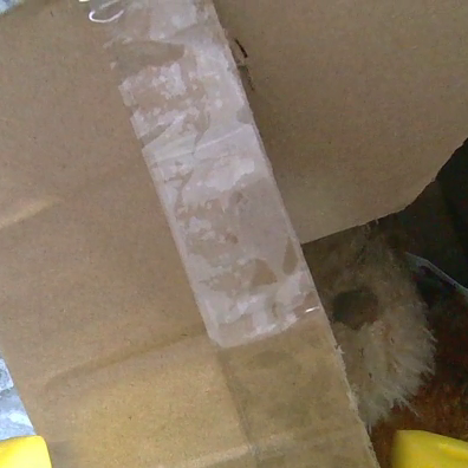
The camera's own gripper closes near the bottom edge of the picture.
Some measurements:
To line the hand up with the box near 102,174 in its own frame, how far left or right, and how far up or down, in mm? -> The gripper should go 20 millimeters to the left and 55 millimeters up.
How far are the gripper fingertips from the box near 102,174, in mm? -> My estimate: 59 millimeters.
